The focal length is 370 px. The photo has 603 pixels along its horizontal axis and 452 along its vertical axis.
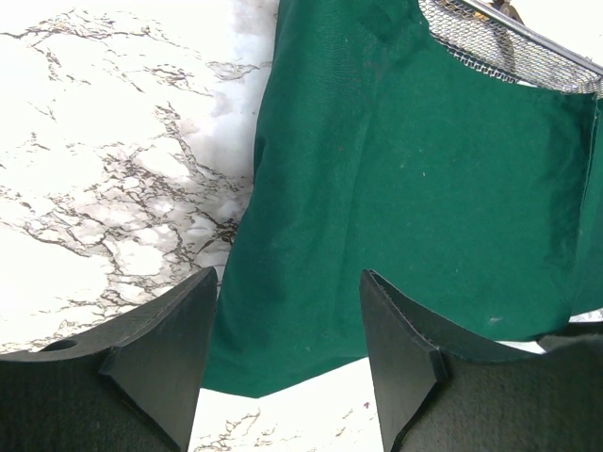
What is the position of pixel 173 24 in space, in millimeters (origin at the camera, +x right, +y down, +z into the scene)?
(-85, -135, 238)

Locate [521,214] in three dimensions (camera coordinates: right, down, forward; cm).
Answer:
(21.9, -1.7, 37.1)

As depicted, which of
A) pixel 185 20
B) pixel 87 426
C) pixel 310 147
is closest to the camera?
pixel 87 426

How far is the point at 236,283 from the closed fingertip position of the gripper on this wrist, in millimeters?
91

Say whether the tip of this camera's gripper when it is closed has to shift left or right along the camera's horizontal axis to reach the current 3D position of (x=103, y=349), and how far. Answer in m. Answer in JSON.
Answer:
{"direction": "left", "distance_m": 0.032}

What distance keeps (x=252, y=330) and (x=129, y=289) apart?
9.4 cm

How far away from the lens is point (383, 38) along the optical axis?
26.7cm

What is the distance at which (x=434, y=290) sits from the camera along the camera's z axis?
12.59 inches

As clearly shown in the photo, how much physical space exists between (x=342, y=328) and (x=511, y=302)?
0.662ft

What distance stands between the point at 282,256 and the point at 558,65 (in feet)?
1.34

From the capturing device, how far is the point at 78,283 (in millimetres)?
239

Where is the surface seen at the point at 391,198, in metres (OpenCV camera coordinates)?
(0.070, -0.026, 0.299)

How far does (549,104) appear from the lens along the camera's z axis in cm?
37.7

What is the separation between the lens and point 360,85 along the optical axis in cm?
25.4

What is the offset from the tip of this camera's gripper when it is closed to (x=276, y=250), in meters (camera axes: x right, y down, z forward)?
(-0.010, -0.007, 0.074)

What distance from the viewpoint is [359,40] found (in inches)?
9.77

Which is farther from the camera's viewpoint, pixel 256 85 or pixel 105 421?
pixel 256 85

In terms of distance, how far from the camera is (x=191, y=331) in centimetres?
11.5

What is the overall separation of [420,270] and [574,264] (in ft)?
0.68

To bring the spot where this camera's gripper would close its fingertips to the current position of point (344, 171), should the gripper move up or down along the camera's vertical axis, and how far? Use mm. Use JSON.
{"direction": "up", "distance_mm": 59}

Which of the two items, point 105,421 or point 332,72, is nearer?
point 105,421

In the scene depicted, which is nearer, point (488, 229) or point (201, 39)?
point (201, 39)

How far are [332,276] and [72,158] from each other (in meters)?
0.18

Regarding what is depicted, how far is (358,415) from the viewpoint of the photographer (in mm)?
375

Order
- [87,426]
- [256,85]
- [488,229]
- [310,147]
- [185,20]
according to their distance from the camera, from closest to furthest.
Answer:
[87,426], [310,147], [185,20], [256,85], [488,229]

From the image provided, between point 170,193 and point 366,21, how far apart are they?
0.582 feet

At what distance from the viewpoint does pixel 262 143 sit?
0.23 metres
